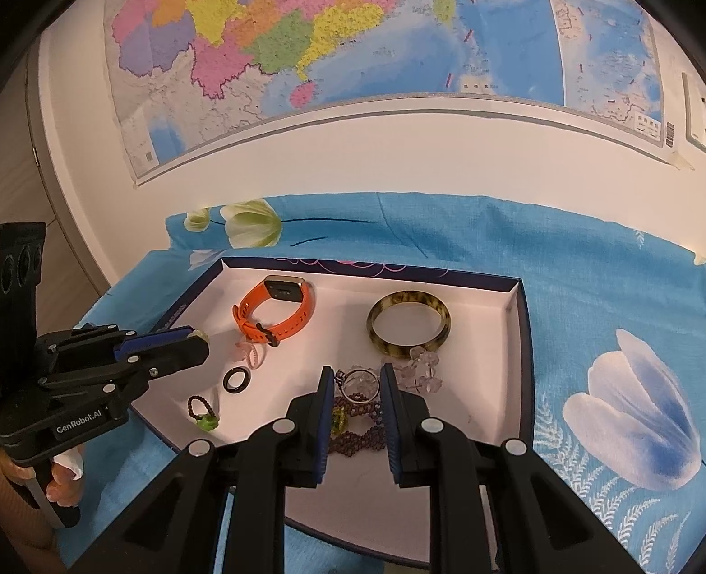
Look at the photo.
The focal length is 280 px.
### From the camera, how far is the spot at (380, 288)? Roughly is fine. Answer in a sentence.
Along the camera's viewing axis, the spot at (380, 288) is 23 cm out.

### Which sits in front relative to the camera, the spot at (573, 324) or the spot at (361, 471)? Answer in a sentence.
Looking at the spot at (573, 324) and the spot at (361, 471), what sits nearer the lens is the spot at (361, 471).

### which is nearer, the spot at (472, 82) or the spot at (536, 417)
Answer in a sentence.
Comparing how far the spot at (472, 82) and the spot at (536, 417) are from the camera, the nearer is the spot at (536, 417).

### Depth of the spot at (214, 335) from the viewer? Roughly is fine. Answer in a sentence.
The camera sees the spot at (214, 335) at a depth of 23 cm.

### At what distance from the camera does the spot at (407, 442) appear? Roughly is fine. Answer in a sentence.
Relative to the camera, the spot at (407, 442) sits at a depth of 7 cm.

